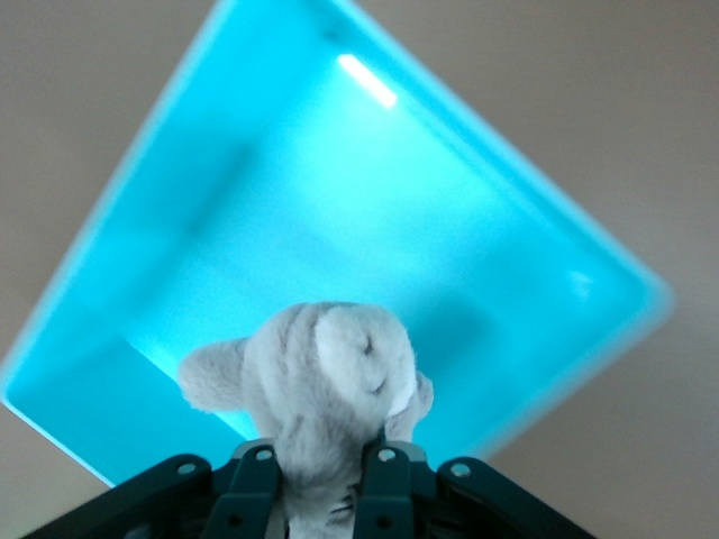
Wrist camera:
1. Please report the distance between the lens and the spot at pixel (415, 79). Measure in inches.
Its depth is about 8.1 in.
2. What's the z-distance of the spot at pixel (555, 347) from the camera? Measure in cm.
Its depth is about 24.5 cm.
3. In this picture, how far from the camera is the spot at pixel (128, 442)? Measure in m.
Estimated at 0.313 m.
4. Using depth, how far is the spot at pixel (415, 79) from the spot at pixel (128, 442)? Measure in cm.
Roughly 30.9 cm in a straight line.
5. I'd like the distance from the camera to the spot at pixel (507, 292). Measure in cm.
31.4 cm or so.
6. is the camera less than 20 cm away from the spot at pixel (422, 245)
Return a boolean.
false
